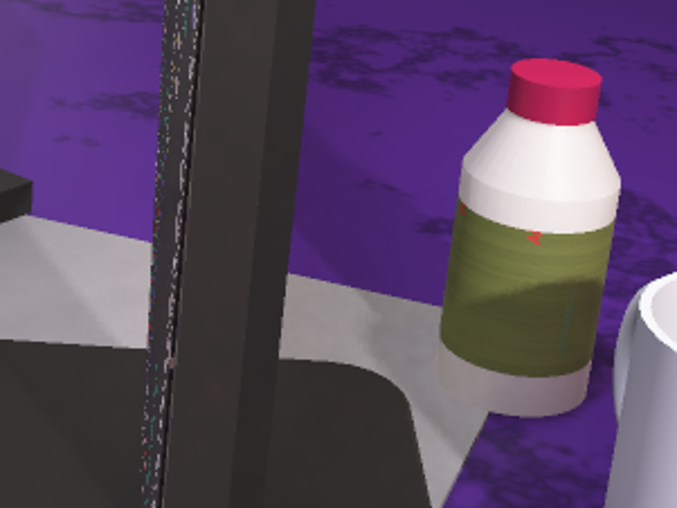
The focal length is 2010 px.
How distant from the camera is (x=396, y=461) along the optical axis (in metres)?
0.627

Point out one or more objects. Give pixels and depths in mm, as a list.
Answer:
- bottle (529, 248): 661 mm

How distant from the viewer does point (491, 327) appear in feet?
2.216

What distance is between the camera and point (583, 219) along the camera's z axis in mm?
660

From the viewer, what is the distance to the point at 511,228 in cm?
66.0

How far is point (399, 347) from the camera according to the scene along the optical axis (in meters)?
0.724

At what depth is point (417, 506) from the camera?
0.603m

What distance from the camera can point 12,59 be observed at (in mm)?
980

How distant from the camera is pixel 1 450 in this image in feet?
1.989
